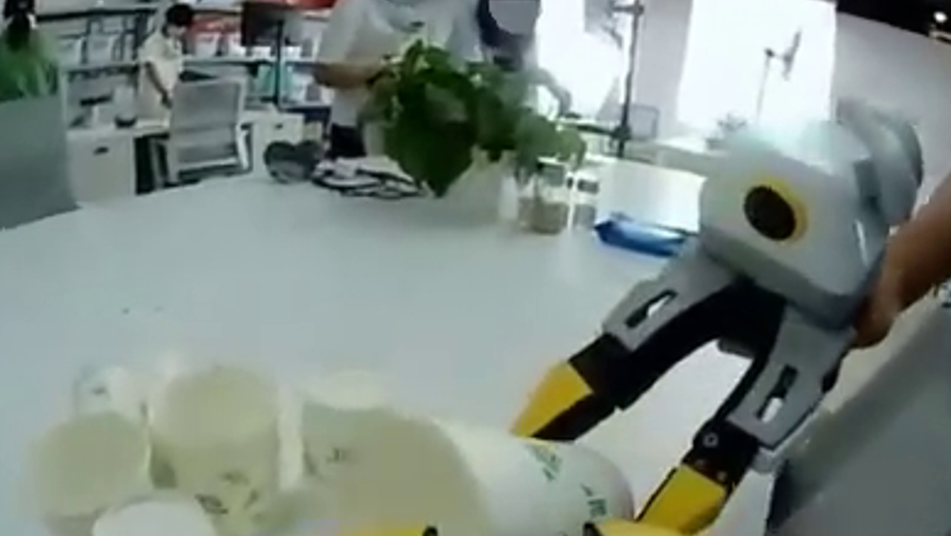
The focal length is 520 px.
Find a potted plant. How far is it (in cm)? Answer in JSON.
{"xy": [460, 124], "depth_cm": 78.5}
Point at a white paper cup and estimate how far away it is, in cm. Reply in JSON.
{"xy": [215, 416], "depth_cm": 22.3}
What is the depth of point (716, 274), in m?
0.217
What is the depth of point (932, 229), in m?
0.221
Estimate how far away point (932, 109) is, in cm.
380.2
